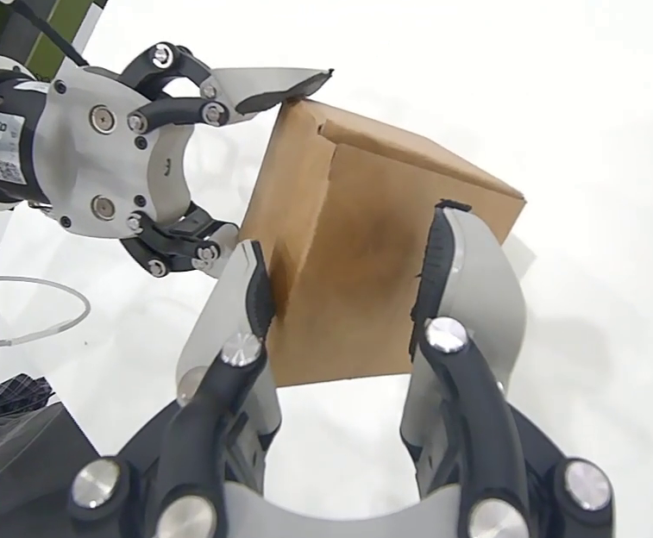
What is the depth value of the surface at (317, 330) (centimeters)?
About 14cm from the camera.

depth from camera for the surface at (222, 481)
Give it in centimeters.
Roughly 7cm from the viewpoint.

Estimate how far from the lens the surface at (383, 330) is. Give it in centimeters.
Depth: 16cm.

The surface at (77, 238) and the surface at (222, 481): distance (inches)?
Estimated: 17in.

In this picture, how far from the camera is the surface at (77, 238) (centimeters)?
Depth: 42cm.

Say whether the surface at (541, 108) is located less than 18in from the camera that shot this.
Yes

